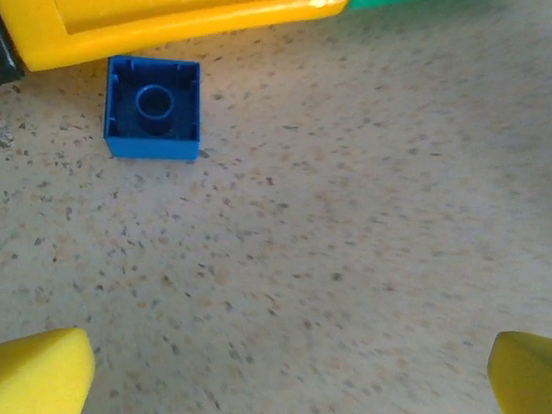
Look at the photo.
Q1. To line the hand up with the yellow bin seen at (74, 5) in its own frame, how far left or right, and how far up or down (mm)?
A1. left by 66 millimetres; up by 69 millimetres

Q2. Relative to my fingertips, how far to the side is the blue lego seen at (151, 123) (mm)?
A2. left by 49 millimetres

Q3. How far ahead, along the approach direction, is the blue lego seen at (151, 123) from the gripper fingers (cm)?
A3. about 7.2 centimetres

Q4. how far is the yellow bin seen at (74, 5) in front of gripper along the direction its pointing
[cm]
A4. about 6.9 centimetres

